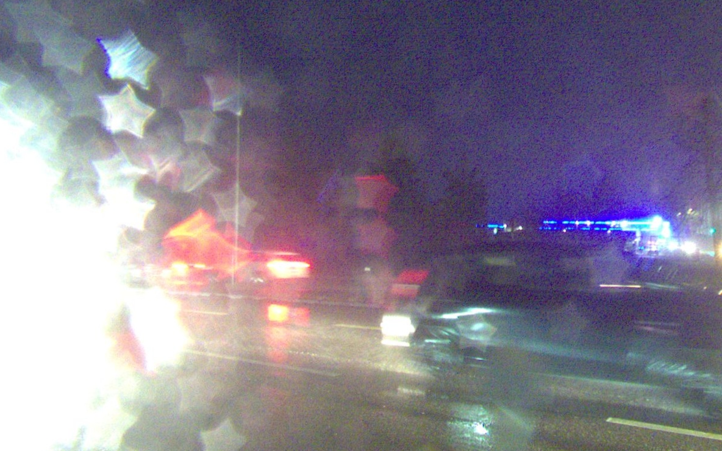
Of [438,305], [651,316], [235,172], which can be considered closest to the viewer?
[651,316]

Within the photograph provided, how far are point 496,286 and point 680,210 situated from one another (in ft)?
89.4

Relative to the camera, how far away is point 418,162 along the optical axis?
4423cm

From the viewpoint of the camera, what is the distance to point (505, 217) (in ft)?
108

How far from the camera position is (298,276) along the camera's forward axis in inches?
902

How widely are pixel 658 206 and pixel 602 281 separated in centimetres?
2948

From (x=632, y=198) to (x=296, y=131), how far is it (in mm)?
34092

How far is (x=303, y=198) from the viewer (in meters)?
51.8

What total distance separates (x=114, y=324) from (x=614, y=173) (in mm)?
46965

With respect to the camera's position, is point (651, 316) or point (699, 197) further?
point (699, 197)

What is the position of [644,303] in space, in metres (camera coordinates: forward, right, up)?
(5.17, 2.48, -0.67)

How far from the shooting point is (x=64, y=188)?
2321 inches

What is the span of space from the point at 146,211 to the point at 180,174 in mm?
5246

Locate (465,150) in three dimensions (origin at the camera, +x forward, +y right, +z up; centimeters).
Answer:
(4144, 722, 503)

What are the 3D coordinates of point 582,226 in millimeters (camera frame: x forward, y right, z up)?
(28329, 10545, -53)

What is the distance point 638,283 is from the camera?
6.34 m

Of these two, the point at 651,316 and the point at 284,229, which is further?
the point at 284,229

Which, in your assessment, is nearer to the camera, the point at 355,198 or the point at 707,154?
the point at 707,154

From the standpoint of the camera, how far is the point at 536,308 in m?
5.64

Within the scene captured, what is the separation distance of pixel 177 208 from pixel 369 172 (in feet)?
64.2

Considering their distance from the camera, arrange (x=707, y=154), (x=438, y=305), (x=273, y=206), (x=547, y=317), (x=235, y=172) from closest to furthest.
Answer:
(x=547, y=317) < (x=438, y=305) < (x=235, y=172) < (x=707, y=154) < (x=273, y=206)

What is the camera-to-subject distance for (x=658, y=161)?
31.0 metres

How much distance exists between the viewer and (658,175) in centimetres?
3083
